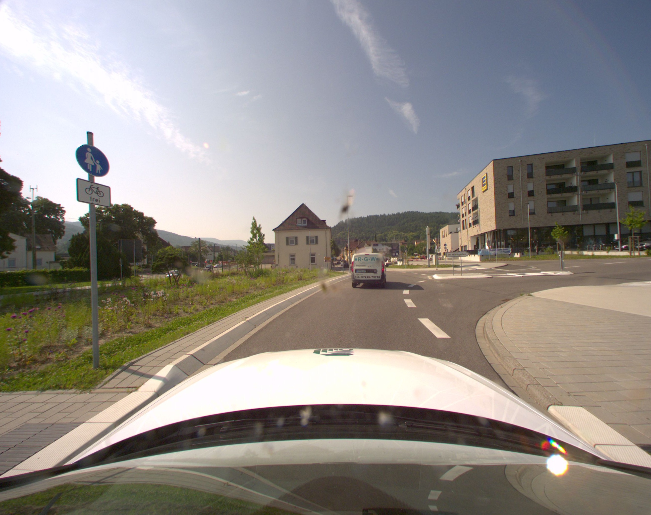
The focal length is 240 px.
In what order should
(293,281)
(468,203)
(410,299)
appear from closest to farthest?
1. (410,299)
2. (293,281)
3. (468,203)

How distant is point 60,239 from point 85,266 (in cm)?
6081

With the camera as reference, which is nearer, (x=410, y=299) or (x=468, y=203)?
(x=410, y=299)

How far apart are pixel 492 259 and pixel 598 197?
2117cm

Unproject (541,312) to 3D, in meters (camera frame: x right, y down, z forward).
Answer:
(5.10, 1.35, 5.87)

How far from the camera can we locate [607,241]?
39990mm

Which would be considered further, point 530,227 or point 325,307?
point 530,227

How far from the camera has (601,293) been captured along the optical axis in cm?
843

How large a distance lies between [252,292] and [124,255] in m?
40.5

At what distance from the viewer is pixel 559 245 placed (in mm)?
33317

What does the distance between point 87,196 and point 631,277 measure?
22638 mm

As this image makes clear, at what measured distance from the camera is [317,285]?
43.4ft

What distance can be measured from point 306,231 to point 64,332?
46147 millimetres

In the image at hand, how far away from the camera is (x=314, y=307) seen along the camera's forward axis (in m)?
7.69

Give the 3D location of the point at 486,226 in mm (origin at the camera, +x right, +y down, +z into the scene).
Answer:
(30463, -5753, 47493)

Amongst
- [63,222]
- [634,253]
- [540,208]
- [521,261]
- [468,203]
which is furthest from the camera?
[63,222]

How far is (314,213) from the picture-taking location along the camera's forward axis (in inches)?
2081

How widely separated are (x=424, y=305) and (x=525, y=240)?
178 ft

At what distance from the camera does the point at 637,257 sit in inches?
867

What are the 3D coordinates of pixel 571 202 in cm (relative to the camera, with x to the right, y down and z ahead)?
(4079, -897, 4122)

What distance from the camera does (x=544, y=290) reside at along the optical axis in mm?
9668

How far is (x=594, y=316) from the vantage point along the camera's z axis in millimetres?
5336

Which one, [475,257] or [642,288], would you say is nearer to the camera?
[642,288]
